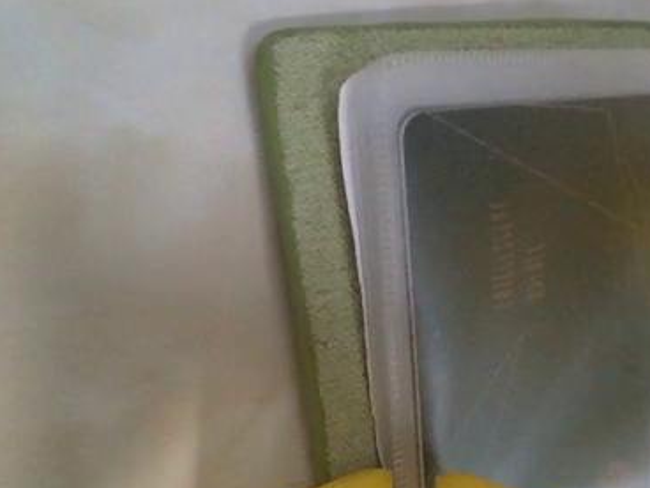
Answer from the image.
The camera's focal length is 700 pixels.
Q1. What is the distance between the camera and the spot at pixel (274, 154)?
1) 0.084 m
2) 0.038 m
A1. 1

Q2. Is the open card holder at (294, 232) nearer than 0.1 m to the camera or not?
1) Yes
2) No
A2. 1

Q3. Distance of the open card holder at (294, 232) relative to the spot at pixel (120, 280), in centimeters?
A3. 2.0 cm

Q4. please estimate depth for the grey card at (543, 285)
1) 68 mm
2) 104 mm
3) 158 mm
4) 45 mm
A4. 2

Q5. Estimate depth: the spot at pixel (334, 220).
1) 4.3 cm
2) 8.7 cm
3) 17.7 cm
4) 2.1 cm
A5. 2

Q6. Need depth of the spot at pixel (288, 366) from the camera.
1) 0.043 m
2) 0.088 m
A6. 2

